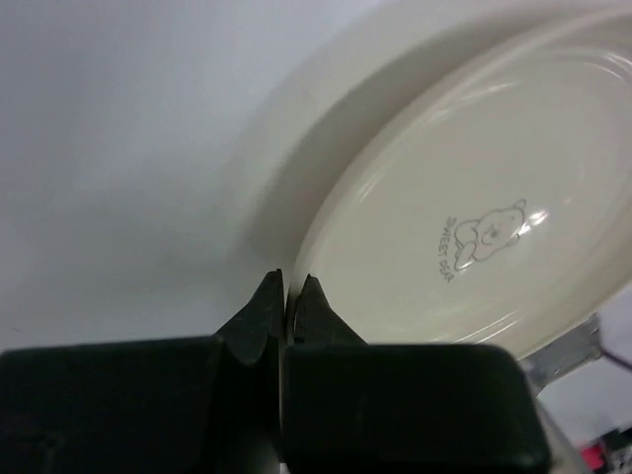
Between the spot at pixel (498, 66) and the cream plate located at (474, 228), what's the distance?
6.8 centimeters.
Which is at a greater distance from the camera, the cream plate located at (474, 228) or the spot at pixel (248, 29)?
The cream plate located at (474, 228).
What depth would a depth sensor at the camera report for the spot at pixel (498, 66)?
12.0 centimeters.
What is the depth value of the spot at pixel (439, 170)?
14.1 centimeters.
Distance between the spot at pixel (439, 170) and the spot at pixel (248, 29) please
8.1 centimeters.
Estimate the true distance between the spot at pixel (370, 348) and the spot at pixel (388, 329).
16.0 centimeters.
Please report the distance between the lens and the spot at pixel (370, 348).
3.5 centimeters.
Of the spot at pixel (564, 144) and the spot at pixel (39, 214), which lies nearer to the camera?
The spot at pixel (39, 214).
